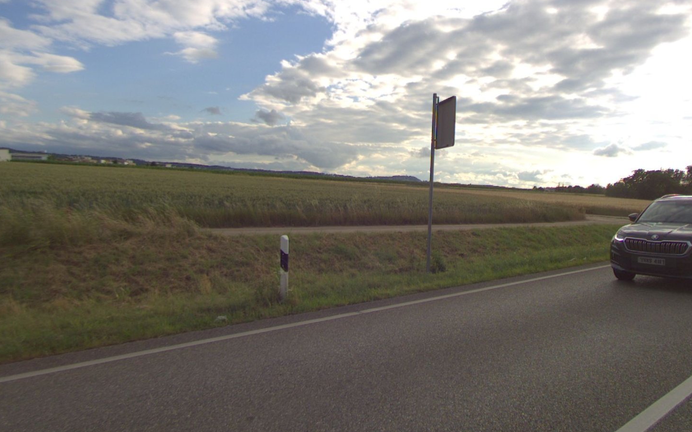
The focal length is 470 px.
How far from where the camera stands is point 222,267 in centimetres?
963

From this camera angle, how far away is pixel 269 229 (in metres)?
14.1

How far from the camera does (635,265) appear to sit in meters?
8.30

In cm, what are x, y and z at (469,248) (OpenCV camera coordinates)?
(370, 93, 1412)

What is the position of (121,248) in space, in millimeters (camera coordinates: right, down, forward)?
(-4242, 580, 9179)

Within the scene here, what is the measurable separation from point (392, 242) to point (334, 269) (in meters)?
2.77

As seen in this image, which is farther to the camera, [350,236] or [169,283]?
[350,236]

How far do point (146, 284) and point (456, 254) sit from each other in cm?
820

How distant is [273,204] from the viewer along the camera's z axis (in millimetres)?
16816

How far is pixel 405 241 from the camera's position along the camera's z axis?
13.3m

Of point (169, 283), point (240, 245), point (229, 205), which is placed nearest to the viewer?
point (169, 283)

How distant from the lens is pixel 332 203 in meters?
19.1

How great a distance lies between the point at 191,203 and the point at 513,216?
1573 centimetres

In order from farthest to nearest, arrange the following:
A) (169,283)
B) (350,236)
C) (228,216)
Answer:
(228,216) > (350,236) > (169,283)

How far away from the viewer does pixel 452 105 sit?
386 inches

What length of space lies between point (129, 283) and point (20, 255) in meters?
1.81

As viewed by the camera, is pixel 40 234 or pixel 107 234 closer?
pixel 40 234

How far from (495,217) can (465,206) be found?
159cm

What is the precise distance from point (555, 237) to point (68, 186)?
17225 mm

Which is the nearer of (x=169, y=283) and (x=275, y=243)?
(x=169, y=283)

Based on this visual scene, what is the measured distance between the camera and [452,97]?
9.87m

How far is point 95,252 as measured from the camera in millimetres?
8814

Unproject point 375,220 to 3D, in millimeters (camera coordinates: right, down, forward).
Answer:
(1155, 166, 18092)
